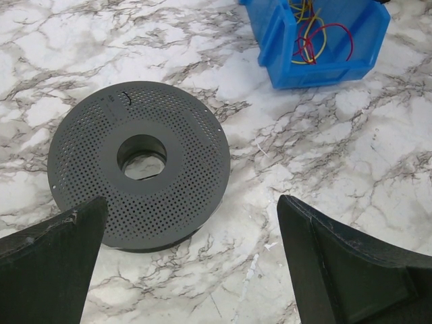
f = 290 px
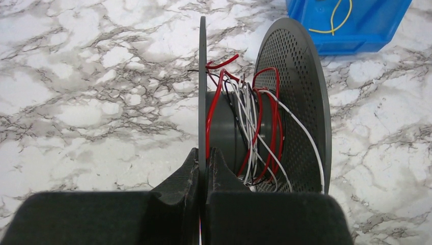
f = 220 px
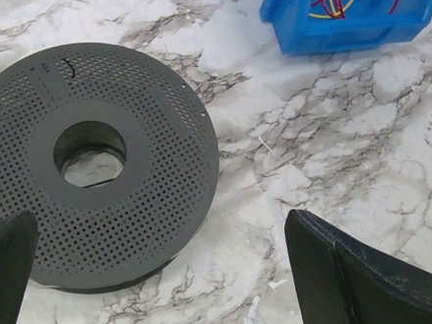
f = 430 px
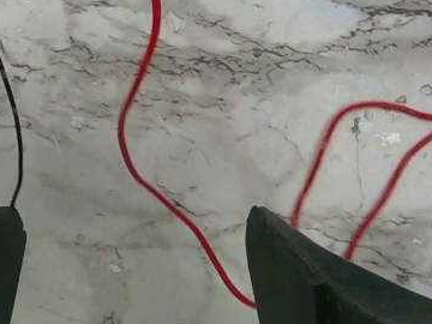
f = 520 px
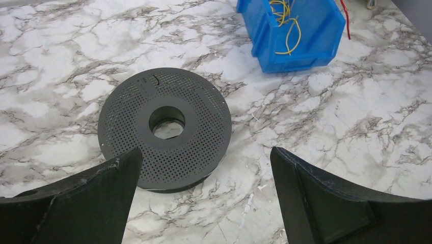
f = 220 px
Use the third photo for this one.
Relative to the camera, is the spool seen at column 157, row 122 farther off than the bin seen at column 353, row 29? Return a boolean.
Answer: false
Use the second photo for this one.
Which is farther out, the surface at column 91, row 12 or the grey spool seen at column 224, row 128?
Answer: surface at column 91, row 12
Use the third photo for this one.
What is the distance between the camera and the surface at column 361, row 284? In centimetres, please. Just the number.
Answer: 9.2
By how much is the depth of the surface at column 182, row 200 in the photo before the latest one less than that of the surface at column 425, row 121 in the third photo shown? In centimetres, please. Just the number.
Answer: 22.4
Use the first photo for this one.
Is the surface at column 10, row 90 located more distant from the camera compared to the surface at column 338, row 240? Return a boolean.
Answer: true
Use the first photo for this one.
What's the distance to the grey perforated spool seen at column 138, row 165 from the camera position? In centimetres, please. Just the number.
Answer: 38.7
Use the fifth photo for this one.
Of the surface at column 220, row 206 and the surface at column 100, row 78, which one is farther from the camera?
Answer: surface at column 100, row 78
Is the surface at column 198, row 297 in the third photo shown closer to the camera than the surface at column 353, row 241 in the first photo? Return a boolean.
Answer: false
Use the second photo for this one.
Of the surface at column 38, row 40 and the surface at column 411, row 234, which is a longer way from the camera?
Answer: surface at column 38, row 40
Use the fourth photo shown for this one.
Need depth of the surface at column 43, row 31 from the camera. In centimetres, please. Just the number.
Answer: 25.5
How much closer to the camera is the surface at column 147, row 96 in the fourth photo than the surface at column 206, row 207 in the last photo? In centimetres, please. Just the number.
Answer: 10.7
